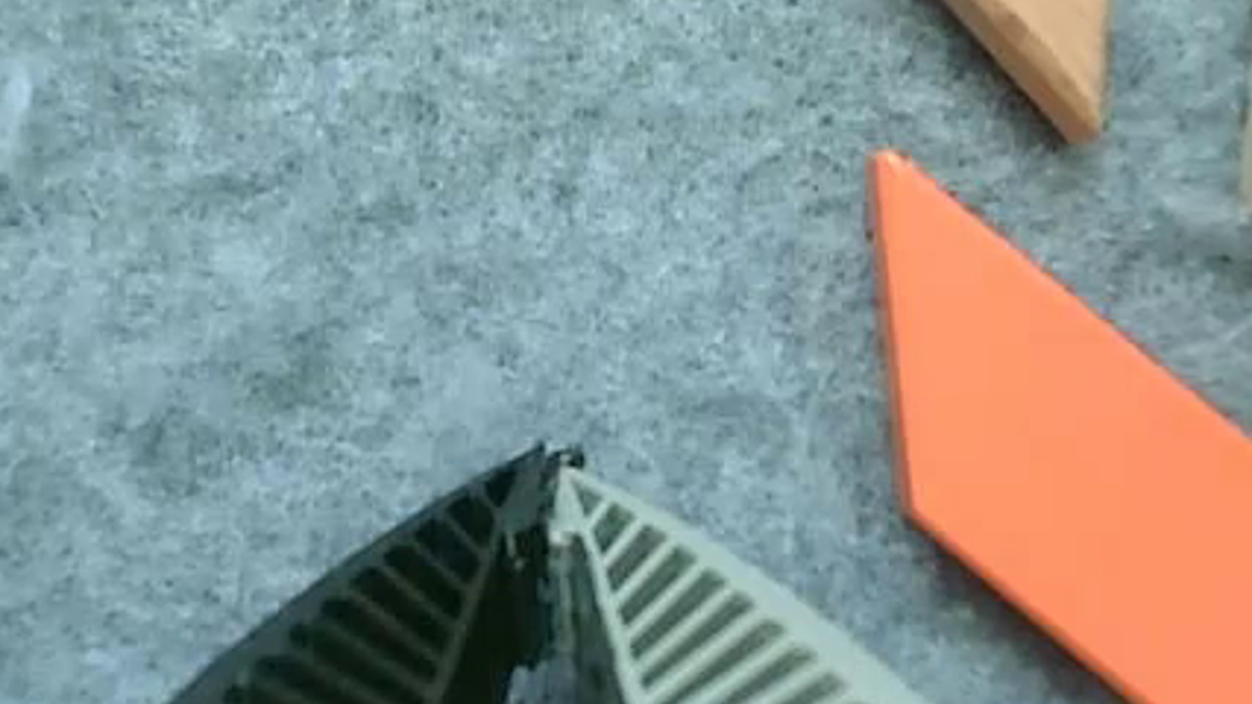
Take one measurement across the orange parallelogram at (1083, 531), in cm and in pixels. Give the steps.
Physical span ≈ 2.5 cm
Endpoints: (1019, 610), (1196, 395)
Apparent span = √((1196 − 1019)² + (610 − 395)²) = 278 px
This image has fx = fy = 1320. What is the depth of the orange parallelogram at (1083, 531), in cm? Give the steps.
Depth = focal length × physical span / apparent span = 1320 × 2.5 / 278 = 11.9 cm
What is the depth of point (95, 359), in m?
0.135
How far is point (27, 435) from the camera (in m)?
0.135
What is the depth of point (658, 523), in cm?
11.2
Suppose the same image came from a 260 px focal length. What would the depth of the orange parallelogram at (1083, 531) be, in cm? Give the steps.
Depth = focal length × physical span / apparent span = 260 × 2.5 / 278 = 2.3 cm
